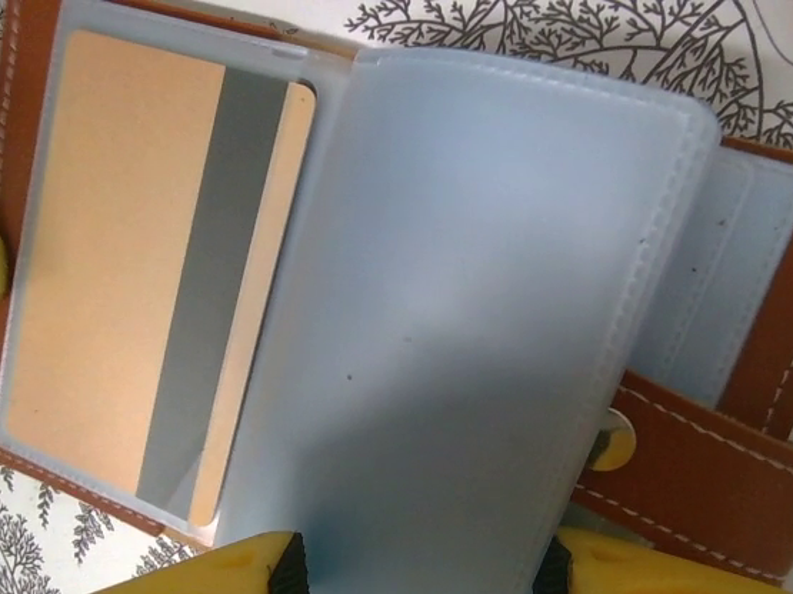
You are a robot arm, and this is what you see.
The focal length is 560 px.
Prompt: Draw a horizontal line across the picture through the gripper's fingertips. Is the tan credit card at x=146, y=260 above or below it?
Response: above

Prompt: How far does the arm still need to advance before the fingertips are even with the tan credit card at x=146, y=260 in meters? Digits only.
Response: 0.034

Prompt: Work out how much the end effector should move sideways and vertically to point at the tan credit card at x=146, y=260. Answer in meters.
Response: left: 0.052 and up: 0.041

